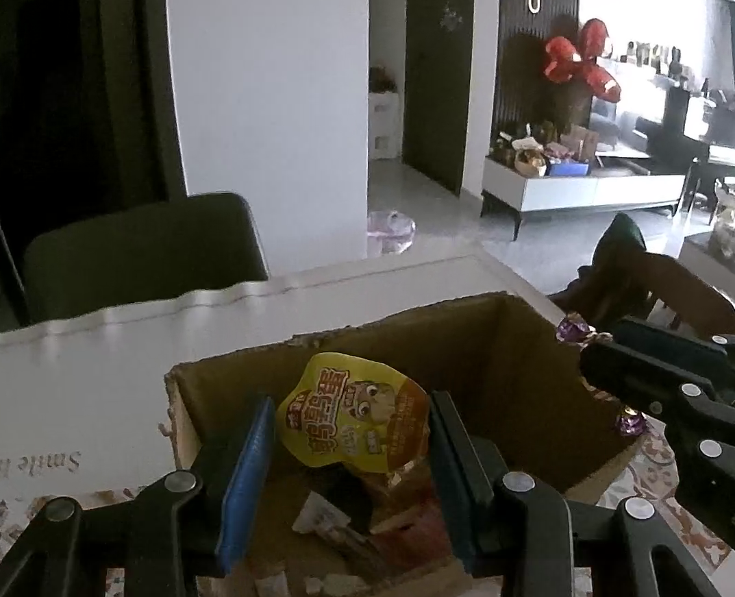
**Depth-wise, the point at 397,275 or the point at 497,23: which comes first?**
The point at 397,275

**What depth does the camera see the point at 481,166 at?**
2.515m

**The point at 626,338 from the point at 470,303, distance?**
0.140m

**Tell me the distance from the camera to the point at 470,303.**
0.279m

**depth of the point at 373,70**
3.314m

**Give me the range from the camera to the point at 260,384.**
0.241m

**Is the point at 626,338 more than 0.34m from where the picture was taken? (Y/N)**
N

